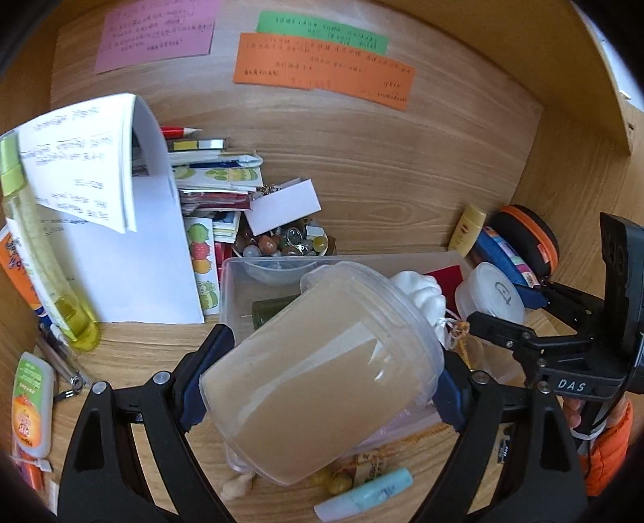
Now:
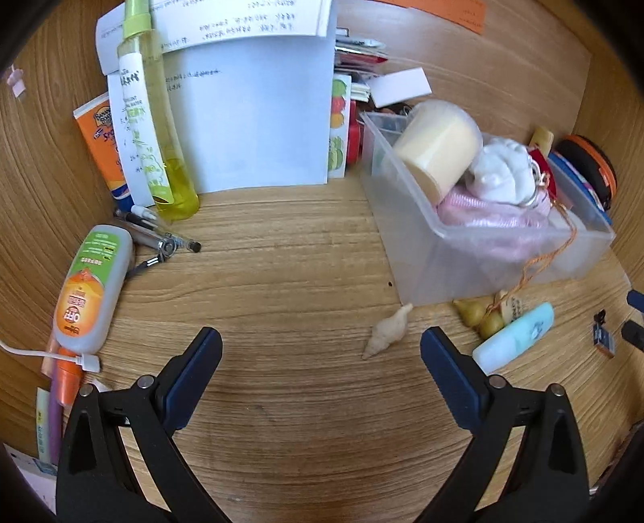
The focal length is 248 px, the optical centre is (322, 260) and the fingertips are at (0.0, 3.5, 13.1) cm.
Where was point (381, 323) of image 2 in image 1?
[226, 484]
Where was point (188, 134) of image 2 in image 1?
[77, 273]
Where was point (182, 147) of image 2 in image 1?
[74, 288]
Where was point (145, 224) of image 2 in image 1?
[60, 351]
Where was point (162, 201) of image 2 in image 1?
[68, 337]
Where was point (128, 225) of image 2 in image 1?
[48, 350]
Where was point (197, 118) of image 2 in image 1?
[81, 262]
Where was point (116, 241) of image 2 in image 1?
[40, 373]
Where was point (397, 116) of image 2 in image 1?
[262, 257]
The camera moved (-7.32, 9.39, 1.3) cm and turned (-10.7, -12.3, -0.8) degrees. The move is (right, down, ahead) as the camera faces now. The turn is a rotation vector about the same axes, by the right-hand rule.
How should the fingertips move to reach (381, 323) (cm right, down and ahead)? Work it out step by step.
Match in image 1: (226, 484)
Lens distortion: too large to triangulate
Estimated depth ≈ 13.3 cm
Right of the camera ≈ 3.3 cm
Down from the camera ≈ 3.5 cm
From the fingertips = (right, down, depth) - fingertips = (3.3, 3.5, 13.3) - (0.0, 3.5, 13.1) = (3.3, 0.0, 0.2) cm
Would closing now pinch that exact spot? maybe
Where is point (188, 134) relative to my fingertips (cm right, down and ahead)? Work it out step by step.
Match in image 1: (77, 273)
Lens distortion: too large to triangulate
Estimated depth ≈ 18.1 cm
Right of the camera ≈ -12.3 cm
Down from the camera ≈ -11.5 cm
From the fingertips = (right, down, depth) - fingertips = (-12.3, -11.5, 18.1) - (0.0, 3.5, 13.1) = (-12.3, -15.0, 5.0) cm
Would closing now pinch that exact spot? no
